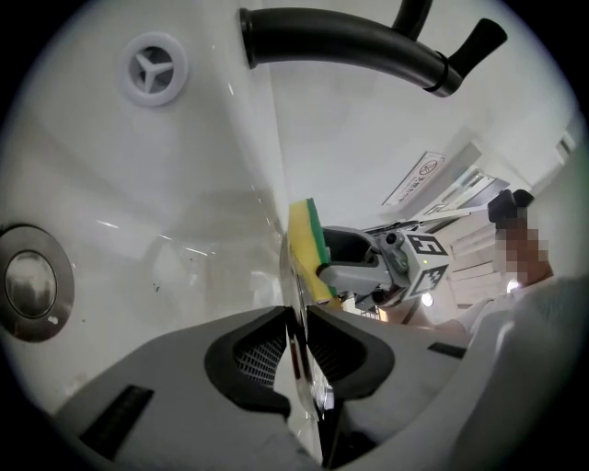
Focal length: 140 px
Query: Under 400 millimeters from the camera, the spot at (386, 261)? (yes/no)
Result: Yes
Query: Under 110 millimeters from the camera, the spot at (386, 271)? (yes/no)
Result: No
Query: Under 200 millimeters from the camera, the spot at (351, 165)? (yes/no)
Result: No
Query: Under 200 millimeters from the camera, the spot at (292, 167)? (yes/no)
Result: No
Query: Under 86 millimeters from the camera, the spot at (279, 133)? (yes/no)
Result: No
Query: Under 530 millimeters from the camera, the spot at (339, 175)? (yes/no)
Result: Yes
